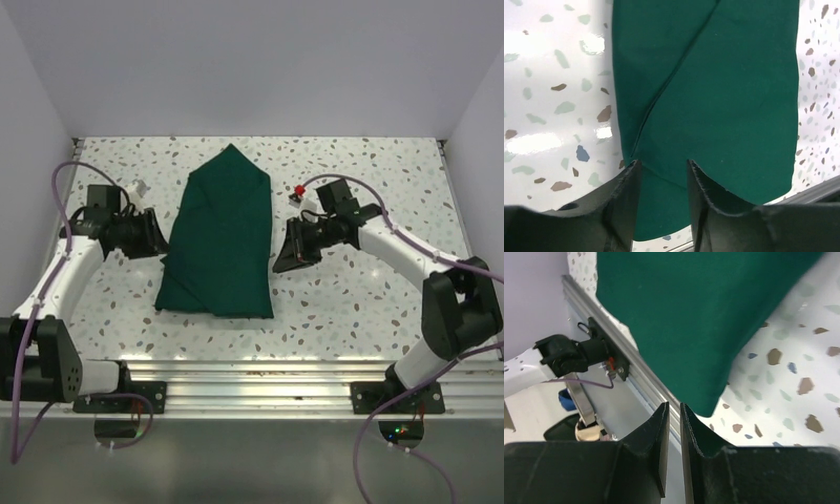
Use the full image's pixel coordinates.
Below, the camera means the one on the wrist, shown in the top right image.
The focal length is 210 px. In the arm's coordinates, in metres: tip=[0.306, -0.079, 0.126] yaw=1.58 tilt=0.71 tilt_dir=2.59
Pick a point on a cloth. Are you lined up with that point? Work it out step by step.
Cloth: pixel (729, 94)
Where the gripper would land if lowered straight down: (632, 129)
Offset right in the image ~ 0.129 m
Offset up in the image ~ 0.035 m
Image right, in the arm's axes = (cos(yaw), sin(yaw)) = (cos(1.58), sin(1.58)) = (-0.009, 1.000)
Image up, in the arm's axes = (-sin(yaw), cos(yaw)) = (-1.000, -0.009)
Move = offset right * image right + offset up * image up = 0.129 * (-0.009, 1.000) + 0.035 * (-1.000, -0.009) = (-0.036, 0.129) m
Goal = tip + move = (0.306, -0.079) + (-0.036, 0.129) = (0.270, 0.050) m
Distance to move = sqrt((-0.036)**2 + 0.129**2) = 0.134 m
Lined up (within 0.02 m)? 0.134 >= 0.02, so no
